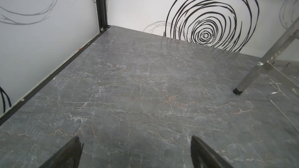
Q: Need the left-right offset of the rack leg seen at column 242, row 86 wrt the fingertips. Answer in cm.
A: right by 24.2 cm
